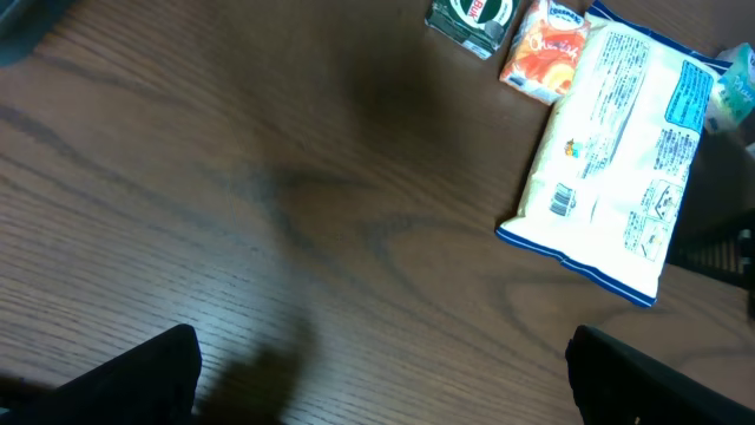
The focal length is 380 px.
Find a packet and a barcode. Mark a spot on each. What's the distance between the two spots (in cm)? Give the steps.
Packet: pixel (549, 40), depth: about 30.0 cm
Barcode: pixel (562, 202), depth: about 29.5 cm
Offset in the image plane: about 12.8 cm
Depth offset = 30.0 - 29.5 = 0.5 cm
Distance = sqrt(offset in the image plane^2 + depth offset^2) = sqrt(12.8^2 + 0.5^2) = 12.8 cm
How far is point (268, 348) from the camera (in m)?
0.264
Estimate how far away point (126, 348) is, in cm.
24.3
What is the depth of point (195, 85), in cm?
26.3
